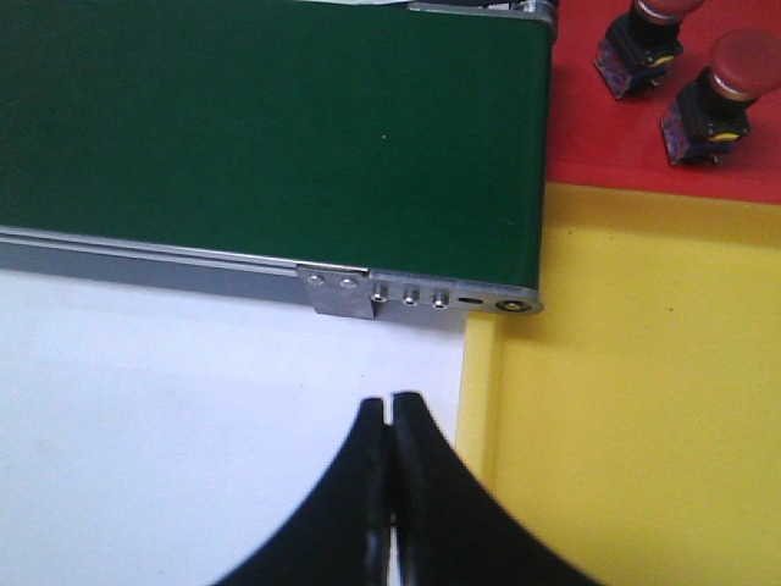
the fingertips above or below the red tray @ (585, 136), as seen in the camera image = below
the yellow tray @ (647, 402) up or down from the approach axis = down
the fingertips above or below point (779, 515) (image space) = above
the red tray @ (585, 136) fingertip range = 30 cm
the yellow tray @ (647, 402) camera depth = 31 cm
